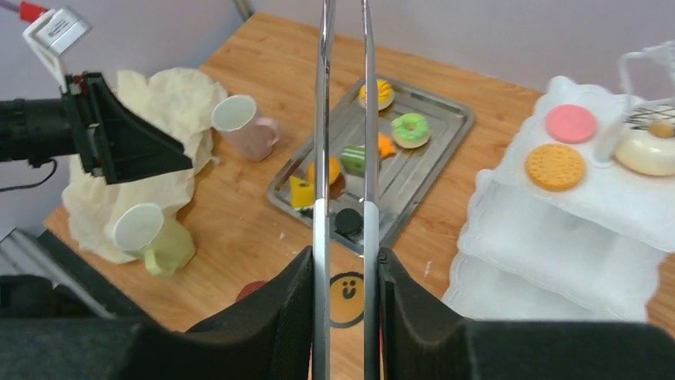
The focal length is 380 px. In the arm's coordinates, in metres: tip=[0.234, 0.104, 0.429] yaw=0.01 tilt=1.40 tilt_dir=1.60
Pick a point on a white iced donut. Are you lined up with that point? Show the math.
White iced donut: at (653, 151)
Where the gripper would land if lowered straight down: (406, 375)
Error right in the image ≈ 0.221 m
Error up in the image ≈ 0.130 m
Image right, in the arm's axes = (cos(yaw), sin(yaw)) = (cos(0.01), sin(0.01)) = (1.000, 0.010)
Image up, in the arm's axes = (-sin(yaw), cos(yaw)) = (-0.010, 1.000)
Move = error right * image right + error up * image up = 0.221 * (1.000, 0.010) + 0.130 * (-0.010, 1.000) = (0.220, 0.132) m
Goal = tip + move = (0.234, 0.104) + (0.220, 0.132) = (0.454, 0.236) m
Distance to move = sqrt(0.220^2 + 0.132^2) = 0.257 m
Lined up (within 0.02 m)? 0.257 >= 0.02, so no
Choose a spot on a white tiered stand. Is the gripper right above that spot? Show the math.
White tiered stand: at (564, 251)
Where the gripper would land if lowered straight down: (406, 375)
Error right in the image ≈ 0.191 m
Error up in the image ≈ 0.109 m
Image right, in the arm's axes = (cos(yaw), sin(yaw)) = (cos(0.01), sin(0.01)) = (1.000, 0.010)
Image up, in the arm's axes = (-sin(yaw), cos(yaw)) = (-0.010, 1.000)
Move = error right * image right + error up * image up = 0.191 * (1.000, 0.010) + 0.109 * (-0.010, 1.000) = (0.190, 0.111) m
Goal = tip + move = (0.234, 0.104) + (0.190, 0.111) = (0.424, 0.215) m
Distance to move = sqrt(0.190^2 + 0.111^2) = 0.220 m
Lined up (within 0.02 m)? 0.220 >= 0.02, so no
